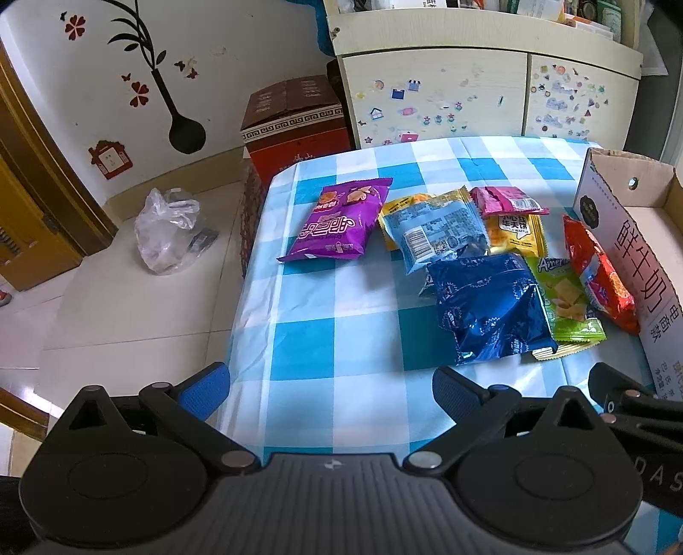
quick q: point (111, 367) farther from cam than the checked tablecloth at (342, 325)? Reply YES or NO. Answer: YES
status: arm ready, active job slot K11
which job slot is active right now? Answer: slot K11
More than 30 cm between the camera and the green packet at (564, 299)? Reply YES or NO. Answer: NO
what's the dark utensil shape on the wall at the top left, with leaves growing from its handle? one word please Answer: spoon
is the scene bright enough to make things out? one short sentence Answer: yes, it's brightly lit and the things on the table are easy to see.
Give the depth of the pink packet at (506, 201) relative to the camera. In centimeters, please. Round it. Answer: 26
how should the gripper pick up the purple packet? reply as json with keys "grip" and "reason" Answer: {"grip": "pinch gently by an edge", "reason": "the packet is soft and its contents could get crushed"}
